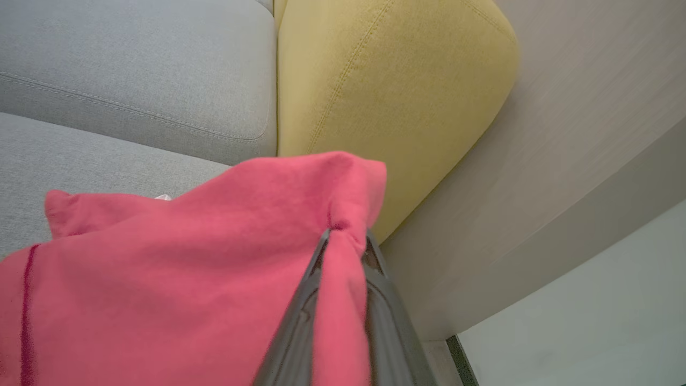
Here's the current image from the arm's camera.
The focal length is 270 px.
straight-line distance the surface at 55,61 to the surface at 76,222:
0.385 metres.
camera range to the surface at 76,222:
0.141 metres.
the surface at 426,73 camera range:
0.376 metres.
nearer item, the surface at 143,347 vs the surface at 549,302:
The surface at 143,347.
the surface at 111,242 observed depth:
0.112 metres.
